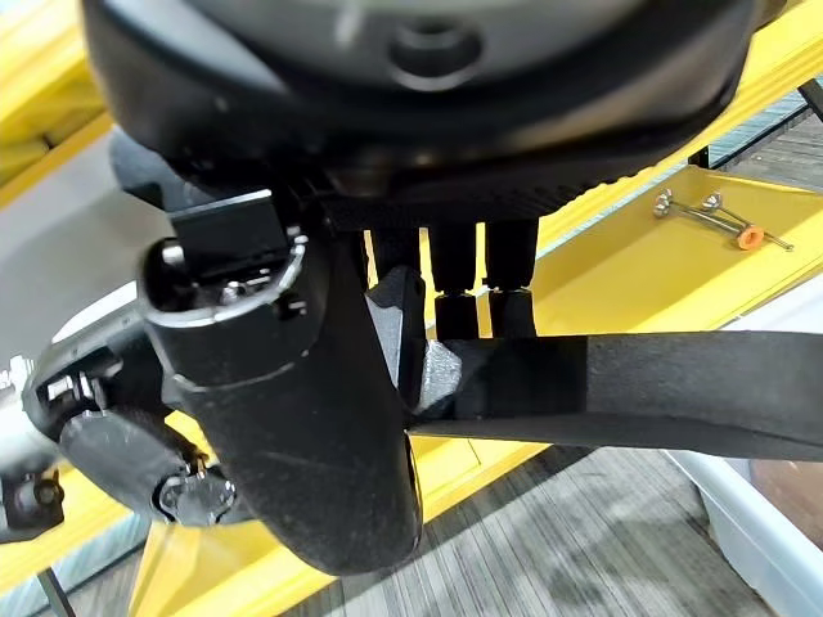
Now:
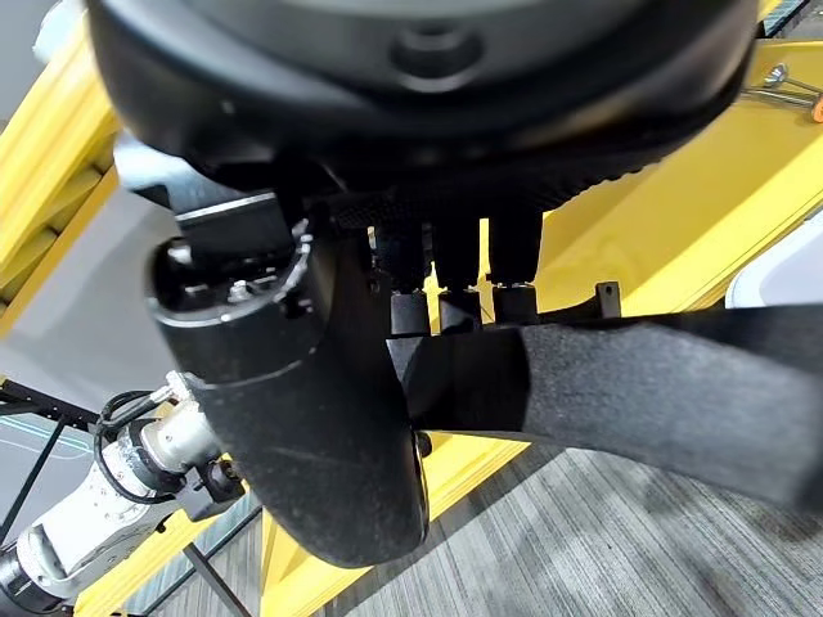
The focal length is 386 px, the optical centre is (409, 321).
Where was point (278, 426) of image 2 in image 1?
on the gripper
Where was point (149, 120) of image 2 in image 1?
on the gripper
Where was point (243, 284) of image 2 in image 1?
on the gripper
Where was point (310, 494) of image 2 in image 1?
on the gripper
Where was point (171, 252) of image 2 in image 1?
on the gripper
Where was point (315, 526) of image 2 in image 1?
on the gripper
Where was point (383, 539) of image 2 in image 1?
on the gripper
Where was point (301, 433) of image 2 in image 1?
on the gripper
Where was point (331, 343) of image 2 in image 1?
on the gripper
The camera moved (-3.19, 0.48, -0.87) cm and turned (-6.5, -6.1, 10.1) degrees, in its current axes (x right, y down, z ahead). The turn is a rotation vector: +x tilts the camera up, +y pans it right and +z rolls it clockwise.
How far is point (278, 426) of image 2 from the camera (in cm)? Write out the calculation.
Match in image 1: it moves with the camera, so can't triangulate
Depth by eye ≈ 6.2 cm
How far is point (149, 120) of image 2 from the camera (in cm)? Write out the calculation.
Match in image 1: it moves with the camera, so can't triangulate
Depth by eye ≈ 5.2 cm
